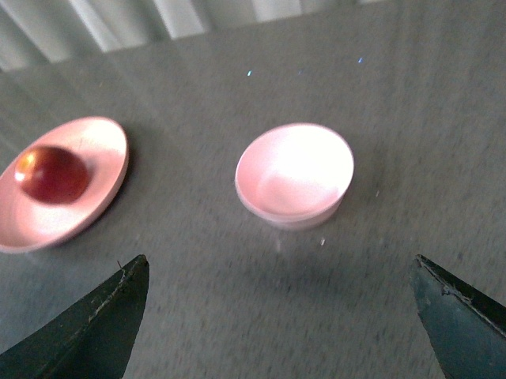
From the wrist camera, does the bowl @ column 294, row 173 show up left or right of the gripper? I'm going with right.
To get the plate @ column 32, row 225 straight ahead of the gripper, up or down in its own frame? It's down.
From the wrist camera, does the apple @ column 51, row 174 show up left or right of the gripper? I'm going with left.
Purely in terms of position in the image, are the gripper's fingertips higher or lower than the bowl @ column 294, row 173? In the image, the gripper's fingertips appear lower than the bowl @ column 294, row 173.
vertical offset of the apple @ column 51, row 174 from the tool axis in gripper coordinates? You'd move 0.107m down.
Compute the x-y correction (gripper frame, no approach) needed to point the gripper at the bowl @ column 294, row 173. It's 0.039m right and 0.095m down in the gripper's frame.
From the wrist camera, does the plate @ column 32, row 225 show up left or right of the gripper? I'm going with left.
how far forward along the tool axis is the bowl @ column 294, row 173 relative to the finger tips 0.256m more.
